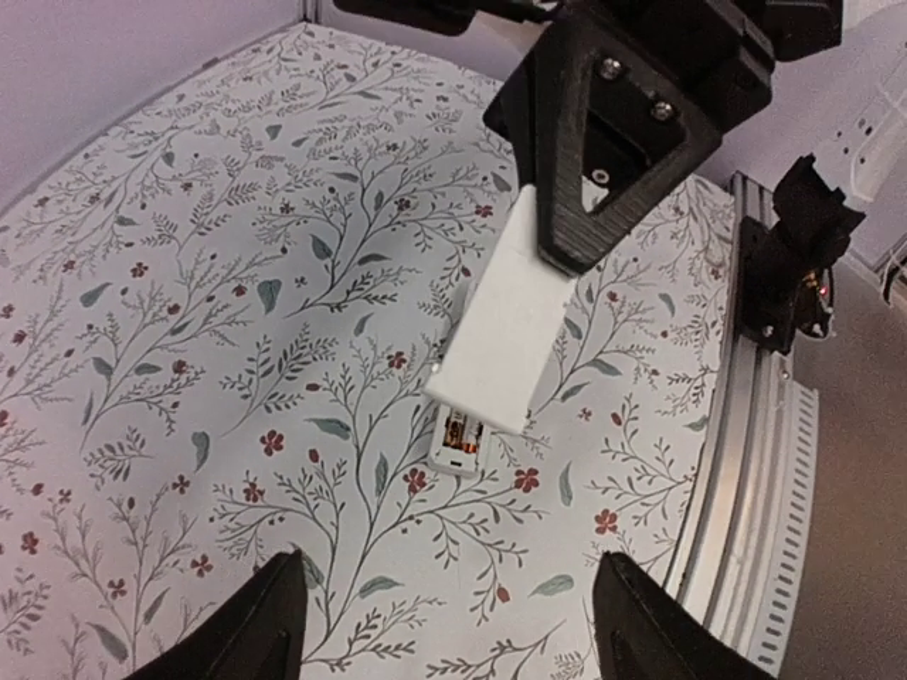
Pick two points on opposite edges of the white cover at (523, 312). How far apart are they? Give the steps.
Physical size ≈ 2.4 cm
Endpoints: (472, 288), (559, 330)
Apparent size = √((559 - 472)² + (330 - 288)²) = 97 px
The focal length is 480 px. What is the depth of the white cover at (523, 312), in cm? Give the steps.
Depth = focal length · physical size / apparent size = 480 · 2.4 / 97 = 11.9 cm
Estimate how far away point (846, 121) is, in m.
0.450
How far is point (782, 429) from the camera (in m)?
0.357
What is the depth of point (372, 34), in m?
0.664
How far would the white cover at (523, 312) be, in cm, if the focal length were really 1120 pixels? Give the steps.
Depth = focal length · physical size / apparent size = 1120 · 2.4 / 97 = 27.7 cm
